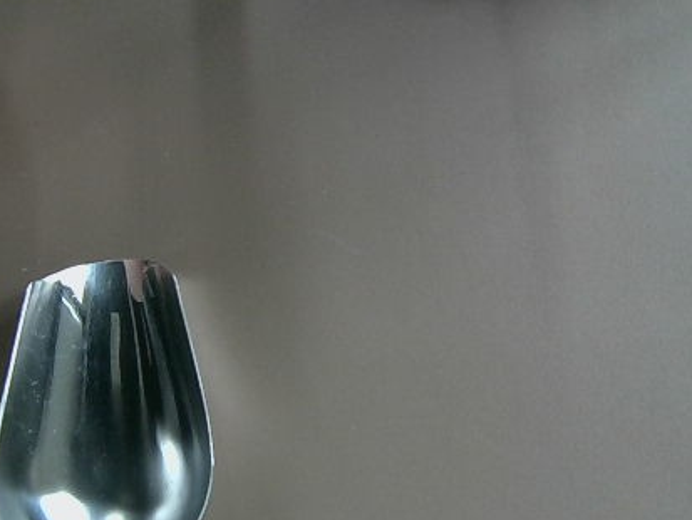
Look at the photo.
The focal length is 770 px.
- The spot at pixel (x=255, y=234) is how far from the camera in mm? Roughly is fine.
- 374 mm
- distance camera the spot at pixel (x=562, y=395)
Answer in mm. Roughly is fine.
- 360 mm
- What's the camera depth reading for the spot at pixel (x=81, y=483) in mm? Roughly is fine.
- 336 mm
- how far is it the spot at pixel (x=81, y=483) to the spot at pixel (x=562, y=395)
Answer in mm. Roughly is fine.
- 221 mm
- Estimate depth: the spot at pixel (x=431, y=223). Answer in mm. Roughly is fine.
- 371 mm
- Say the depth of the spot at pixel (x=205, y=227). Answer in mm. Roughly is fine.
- 376 mm
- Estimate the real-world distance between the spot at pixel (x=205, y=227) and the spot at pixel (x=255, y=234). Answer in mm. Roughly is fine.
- 25 mm
